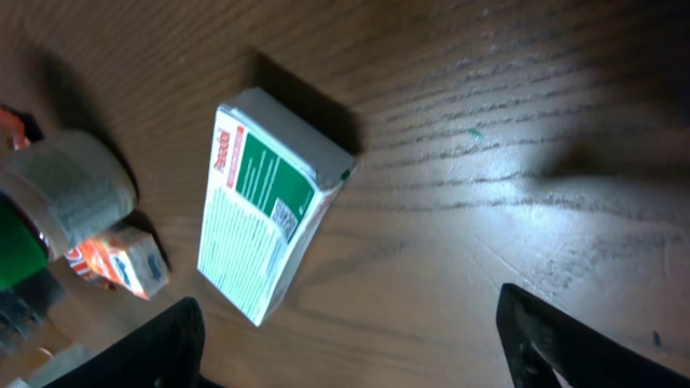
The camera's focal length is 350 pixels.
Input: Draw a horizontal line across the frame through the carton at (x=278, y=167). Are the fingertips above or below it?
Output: Below
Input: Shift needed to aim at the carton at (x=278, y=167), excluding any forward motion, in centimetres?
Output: Left: 2.2 cm, up: 2.8 cm
